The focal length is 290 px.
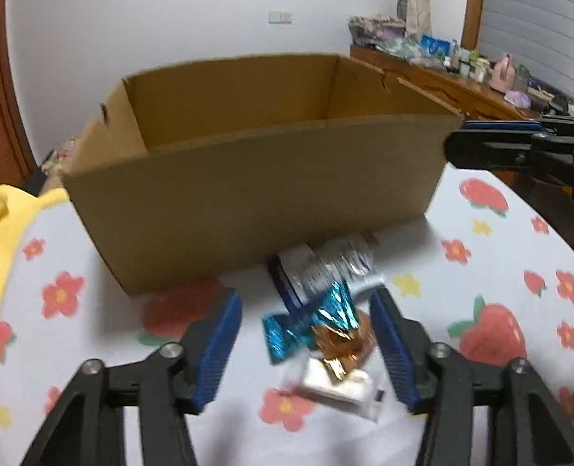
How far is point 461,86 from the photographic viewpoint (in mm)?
1128

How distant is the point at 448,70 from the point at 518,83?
454mm

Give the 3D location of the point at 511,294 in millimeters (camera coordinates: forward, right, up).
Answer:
(213, 218, -64)

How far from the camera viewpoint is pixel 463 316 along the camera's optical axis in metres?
0.203

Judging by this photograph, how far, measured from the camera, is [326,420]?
0.503 feet

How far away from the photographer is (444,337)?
0.191 metres

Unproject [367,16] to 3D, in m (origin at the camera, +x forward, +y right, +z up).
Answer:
(1.719, 0.611, 1.711)

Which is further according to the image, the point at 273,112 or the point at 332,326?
the point at 273,112

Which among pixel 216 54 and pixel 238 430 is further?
pixel 216 54

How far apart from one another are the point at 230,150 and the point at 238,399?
0.154m

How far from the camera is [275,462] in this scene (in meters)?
0.132

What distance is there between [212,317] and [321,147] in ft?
0.405

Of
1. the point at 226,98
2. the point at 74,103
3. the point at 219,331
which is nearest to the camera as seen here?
the point at 219,331

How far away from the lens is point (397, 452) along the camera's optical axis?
0.133m

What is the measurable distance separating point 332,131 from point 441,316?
0.169 meters

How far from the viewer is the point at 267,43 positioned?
5.562 feet

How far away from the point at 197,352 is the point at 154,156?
4.17 inches

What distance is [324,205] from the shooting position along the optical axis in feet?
0.709

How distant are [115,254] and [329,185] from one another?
0.161 m

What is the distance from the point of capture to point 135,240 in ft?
0.571

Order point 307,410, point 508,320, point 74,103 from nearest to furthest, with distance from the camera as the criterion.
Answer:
point 307,410 < point 508,320 < point 74,103

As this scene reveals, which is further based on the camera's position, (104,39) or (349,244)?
(104,39)

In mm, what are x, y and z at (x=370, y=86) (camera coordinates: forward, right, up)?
(310, 101, 181)
